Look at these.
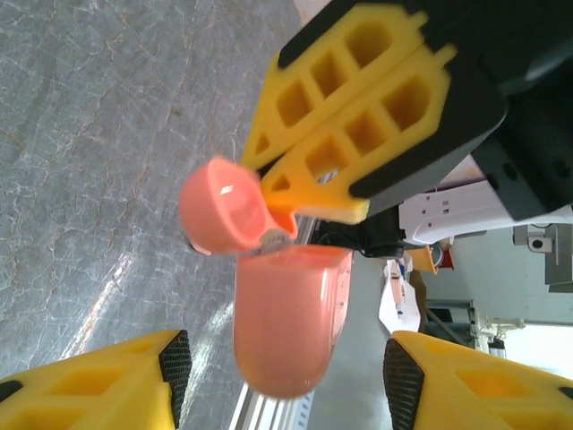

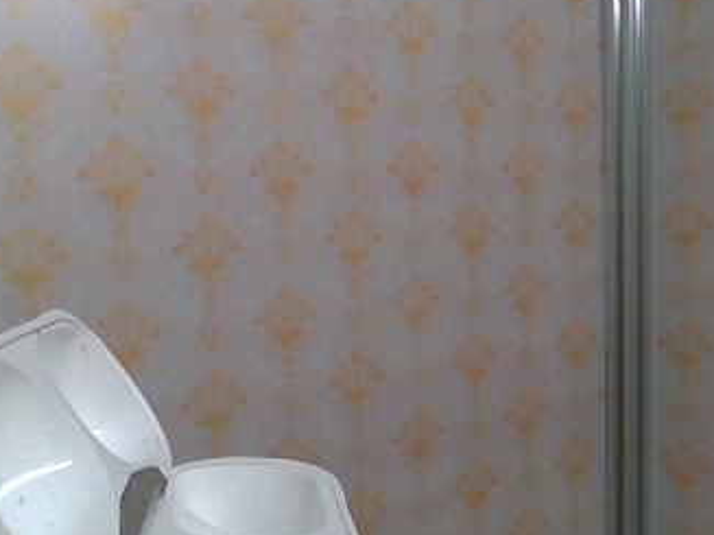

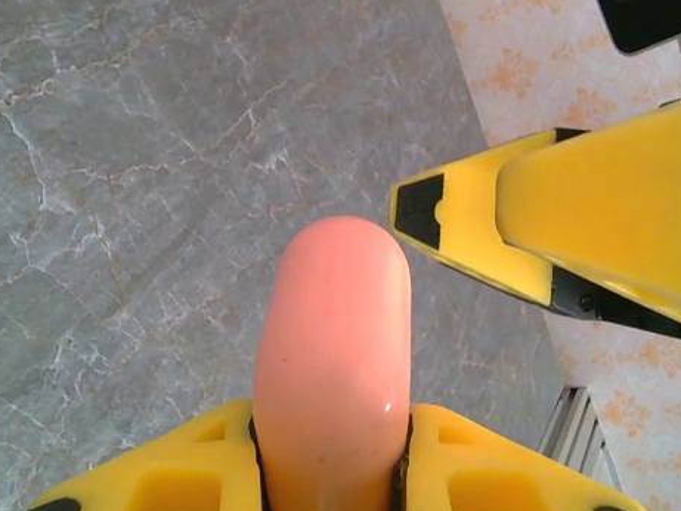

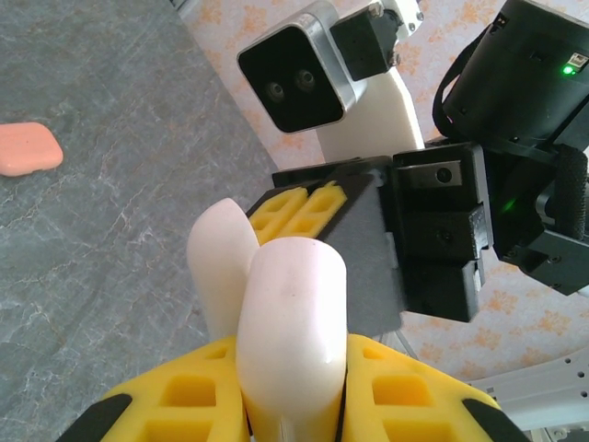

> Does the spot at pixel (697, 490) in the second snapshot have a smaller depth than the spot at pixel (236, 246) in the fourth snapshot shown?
No
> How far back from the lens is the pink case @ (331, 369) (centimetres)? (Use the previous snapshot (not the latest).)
About 7.1 centimeters
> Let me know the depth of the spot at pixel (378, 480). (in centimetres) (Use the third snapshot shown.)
About 7.3 centimeters
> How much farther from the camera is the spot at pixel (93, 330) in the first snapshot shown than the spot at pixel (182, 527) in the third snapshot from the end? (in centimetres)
16.3 centimeters
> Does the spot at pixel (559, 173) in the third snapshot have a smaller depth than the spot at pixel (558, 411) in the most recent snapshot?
Yes
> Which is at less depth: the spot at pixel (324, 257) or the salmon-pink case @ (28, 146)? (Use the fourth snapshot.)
The spot at pixel (324, 257)
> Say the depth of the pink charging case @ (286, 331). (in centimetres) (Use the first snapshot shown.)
About 7.4 centimeters
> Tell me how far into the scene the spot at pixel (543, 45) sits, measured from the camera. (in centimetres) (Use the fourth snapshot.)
About 15.3 centimeters
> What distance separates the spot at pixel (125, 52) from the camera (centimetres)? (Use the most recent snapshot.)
About 49.1 centimeters
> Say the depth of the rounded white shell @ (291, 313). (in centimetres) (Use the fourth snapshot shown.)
About 6.1 centimeters
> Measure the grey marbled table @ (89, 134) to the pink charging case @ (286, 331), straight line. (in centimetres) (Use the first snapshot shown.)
About 24.2 centimeters
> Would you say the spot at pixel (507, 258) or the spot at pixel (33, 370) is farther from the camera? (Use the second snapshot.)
The spot at pixel (507, 258)
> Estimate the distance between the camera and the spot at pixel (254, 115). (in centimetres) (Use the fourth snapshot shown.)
About 73.5 centimeters
